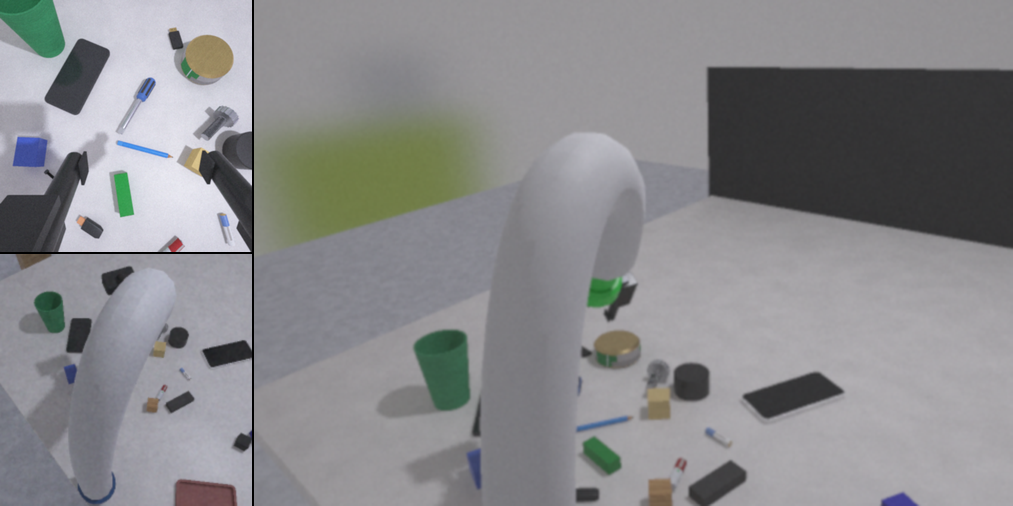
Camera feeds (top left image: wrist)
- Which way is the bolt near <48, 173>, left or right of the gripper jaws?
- Left.
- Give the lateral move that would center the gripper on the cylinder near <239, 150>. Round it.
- Right by 16 centimetres.
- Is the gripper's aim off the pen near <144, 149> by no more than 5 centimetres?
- No.
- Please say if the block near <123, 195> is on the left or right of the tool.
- Left.
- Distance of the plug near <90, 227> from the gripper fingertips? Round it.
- 21 centimetres.
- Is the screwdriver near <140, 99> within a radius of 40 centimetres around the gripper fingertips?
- Yes.
